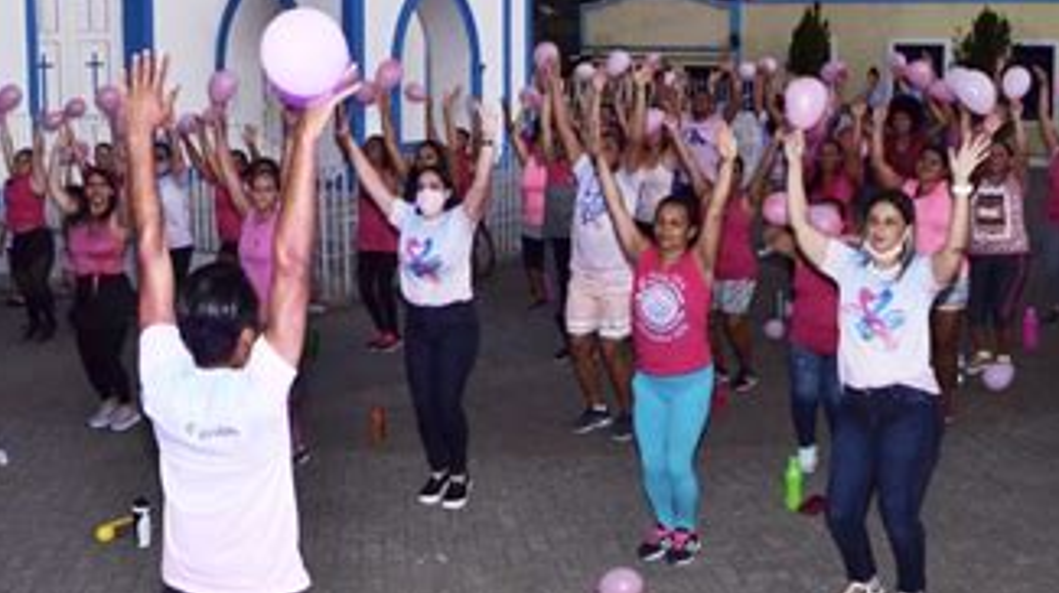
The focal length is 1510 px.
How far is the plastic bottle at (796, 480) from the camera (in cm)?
696.9
